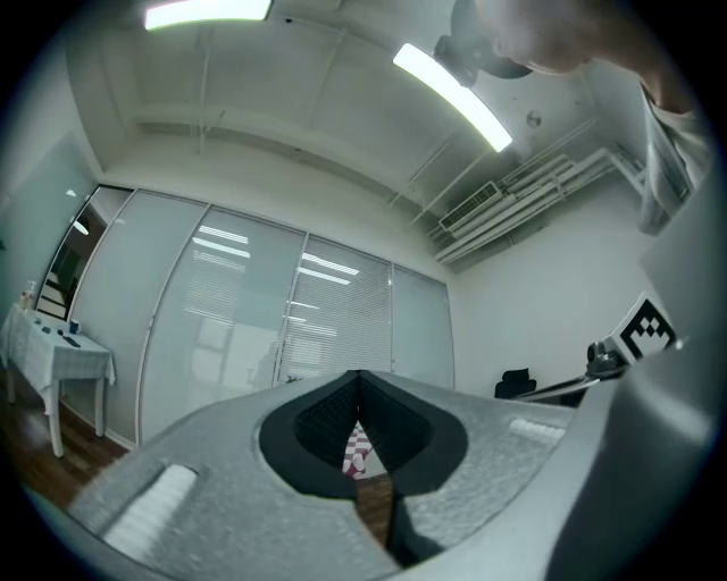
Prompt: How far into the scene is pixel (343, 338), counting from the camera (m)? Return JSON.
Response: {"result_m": 1.549}

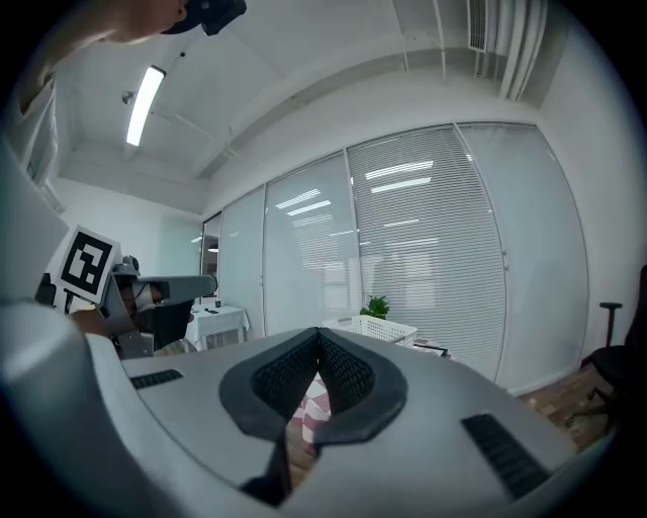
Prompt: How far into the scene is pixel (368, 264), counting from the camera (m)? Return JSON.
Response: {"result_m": 1.155}

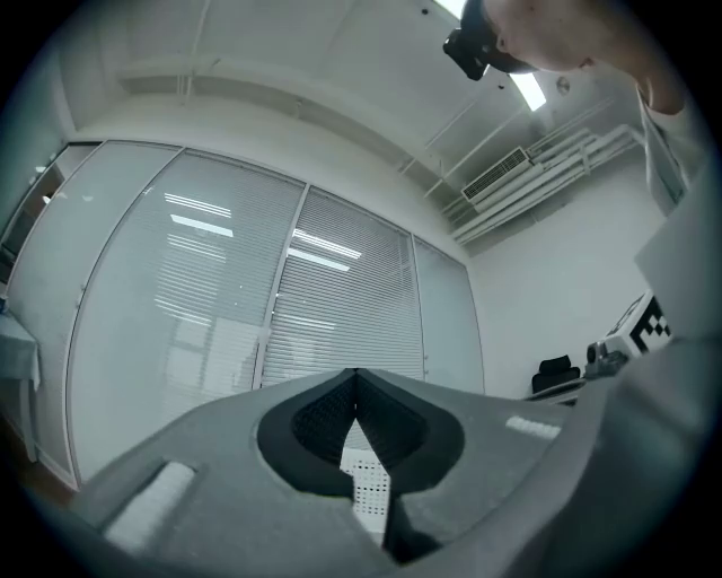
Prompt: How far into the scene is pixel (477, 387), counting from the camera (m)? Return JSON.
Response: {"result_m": 1.465}

